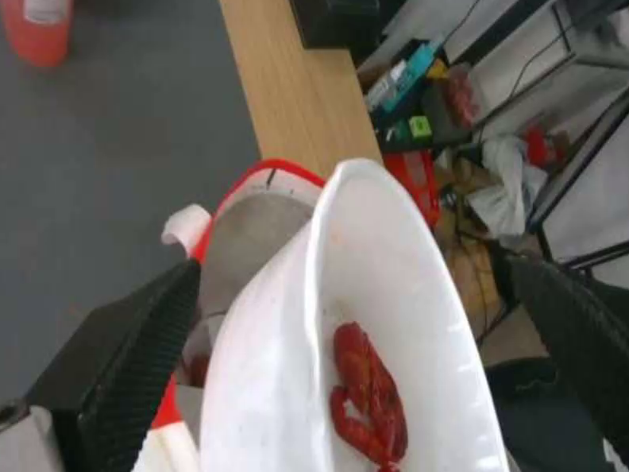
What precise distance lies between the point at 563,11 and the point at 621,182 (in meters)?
1.661

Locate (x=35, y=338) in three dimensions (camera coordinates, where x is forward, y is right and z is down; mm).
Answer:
(395, -282, 78)

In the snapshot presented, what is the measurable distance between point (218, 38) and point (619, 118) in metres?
2.436

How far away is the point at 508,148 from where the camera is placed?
190.7 centimetres

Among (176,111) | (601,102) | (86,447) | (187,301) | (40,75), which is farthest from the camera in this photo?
(601,102)

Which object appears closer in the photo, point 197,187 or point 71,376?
point 71,376

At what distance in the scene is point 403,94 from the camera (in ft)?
3.396

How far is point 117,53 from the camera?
50.6cm

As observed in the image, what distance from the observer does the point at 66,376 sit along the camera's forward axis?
0.255 feet

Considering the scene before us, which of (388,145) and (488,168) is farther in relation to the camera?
(488,168)

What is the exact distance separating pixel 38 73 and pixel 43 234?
14.7 cm

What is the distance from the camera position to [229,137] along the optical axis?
56.9 cm

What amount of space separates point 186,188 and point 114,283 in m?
0.126

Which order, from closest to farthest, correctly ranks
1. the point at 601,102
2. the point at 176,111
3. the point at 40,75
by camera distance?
the point at 40,75 < the point at 176,111 < the point at 601,102

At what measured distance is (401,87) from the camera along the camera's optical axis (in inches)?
39.69

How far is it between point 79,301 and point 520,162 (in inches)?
79.69

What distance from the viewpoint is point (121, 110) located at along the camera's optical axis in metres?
0.493

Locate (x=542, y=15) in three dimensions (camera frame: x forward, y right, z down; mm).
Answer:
(1404, 856, -622)

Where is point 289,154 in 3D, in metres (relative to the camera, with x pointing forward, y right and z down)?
(0.621, -0.040, -0.099)

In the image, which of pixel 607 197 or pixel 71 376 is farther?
pixel 607 197

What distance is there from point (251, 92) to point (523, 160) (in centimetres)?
191.4

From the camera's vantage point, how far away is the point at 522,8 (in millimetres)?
1109

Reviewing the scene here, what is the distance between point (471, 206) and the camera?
1.923 m
